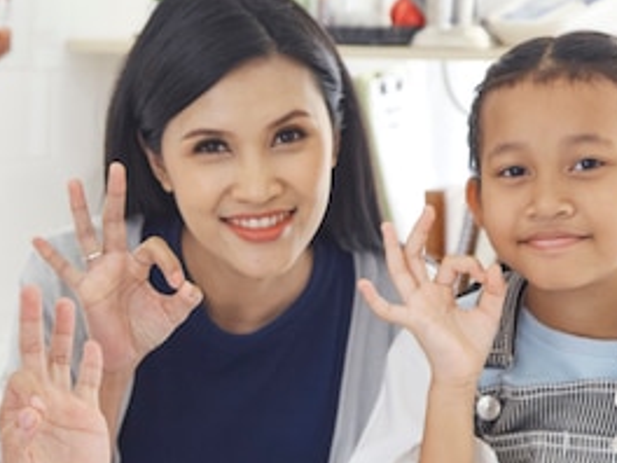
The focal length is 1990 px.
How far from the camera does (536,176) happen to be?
76.4 inches

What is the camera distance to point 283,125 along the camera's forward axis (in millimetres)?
2093

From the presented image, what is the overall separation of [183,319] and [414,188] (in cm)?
137

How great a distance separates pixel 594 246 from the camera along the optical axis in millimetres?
1925

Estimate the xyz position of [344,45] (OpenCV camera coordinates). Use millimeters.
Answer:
(60, -311, 3378)

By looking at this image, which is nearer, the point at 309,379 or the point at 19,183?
the point at 309,379

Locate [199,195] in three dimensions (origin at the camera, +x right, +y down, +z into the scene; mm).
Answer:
(-113, -38, 2079)

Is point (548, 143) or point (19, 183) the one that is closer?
point (548, 143)

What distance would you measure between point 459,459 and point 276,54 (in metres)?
0.50

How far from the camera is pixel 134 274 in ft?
6.88

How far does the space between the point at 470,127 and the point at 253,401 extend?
1.34ft

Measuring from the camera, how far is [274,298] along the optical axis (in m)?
2.23

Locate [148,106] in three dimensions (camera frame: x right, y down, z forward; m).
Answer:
(-0.17, -0.13, 2.14)

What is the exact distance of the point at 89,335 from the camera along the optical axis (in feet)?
6.90

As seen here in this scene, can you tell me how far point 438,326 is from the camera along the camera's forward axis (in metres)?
1.88

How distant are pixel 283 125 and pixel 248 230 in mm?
117

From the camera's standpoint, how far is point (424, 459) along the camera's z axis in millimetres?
1885

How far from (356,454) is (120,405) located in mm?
291

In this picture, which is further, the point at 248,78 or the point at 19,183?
the point at 19,183

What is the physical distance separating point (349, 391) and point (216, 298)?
18 cm

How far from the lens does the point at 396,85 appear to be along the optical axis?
11.0ft
